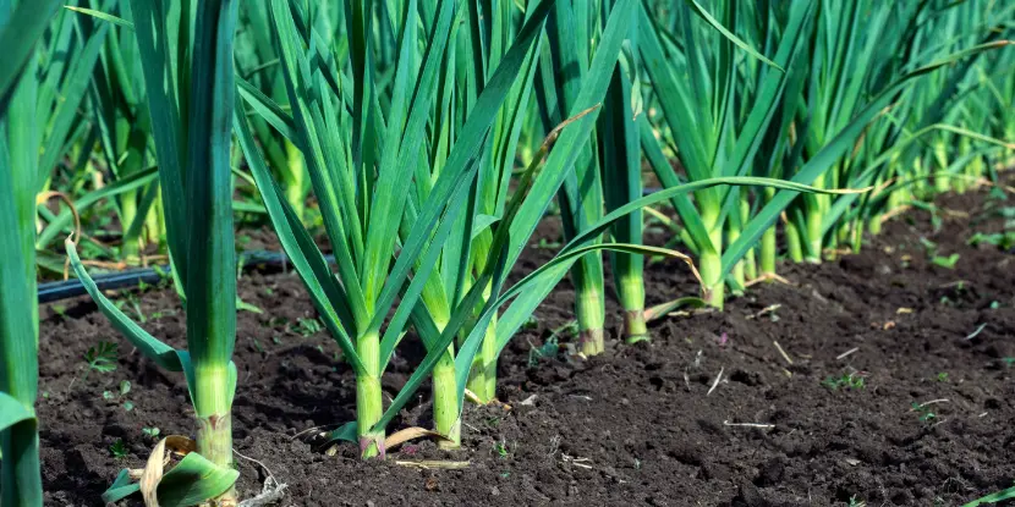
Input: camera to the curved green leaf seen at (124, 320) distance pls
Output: about 1.31 metres
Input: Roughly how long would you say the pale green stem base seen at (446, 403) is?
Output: about 0.09 metres
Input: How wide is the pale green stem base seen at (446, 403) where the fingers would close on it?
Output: about 0.02 metres
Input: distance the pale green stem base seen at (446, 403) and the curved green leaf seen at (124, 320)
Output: about 0.34 metres
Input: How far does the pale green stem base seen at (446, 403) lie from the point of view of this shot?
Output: about 1.52 metres
